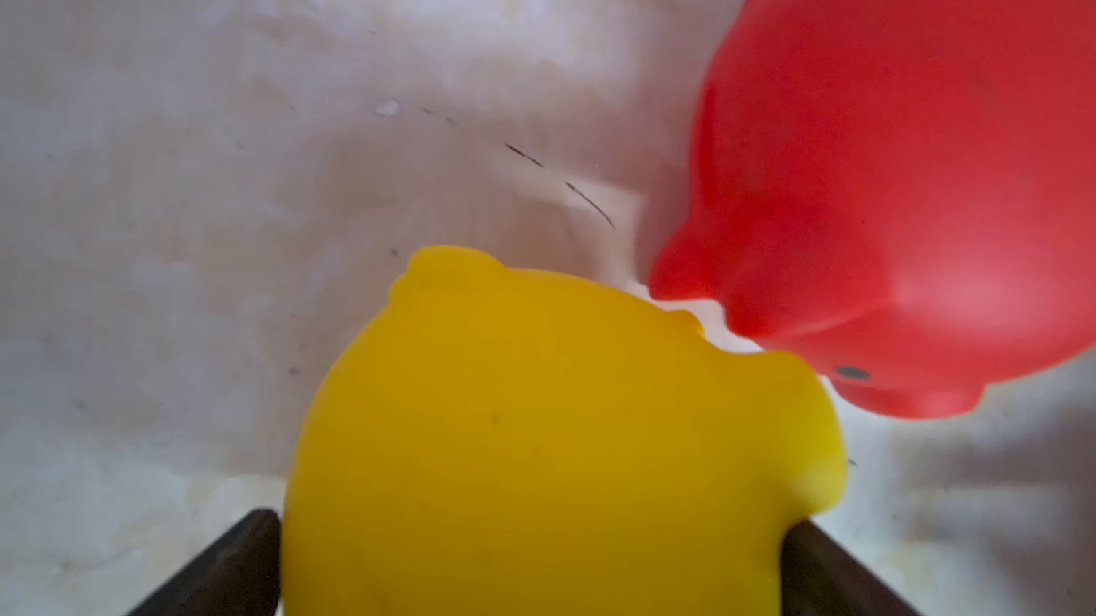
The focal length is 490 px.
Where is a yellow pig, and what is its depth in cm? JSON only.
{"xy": [558, 475], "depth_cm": 7.1}
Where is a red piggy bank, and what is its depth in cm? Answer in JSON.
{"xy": [946, 196], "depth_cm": 9.8}
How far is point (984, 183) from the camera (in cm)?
9.7
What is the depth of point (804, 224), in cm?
11.2
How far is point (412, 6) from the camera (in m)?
0.17
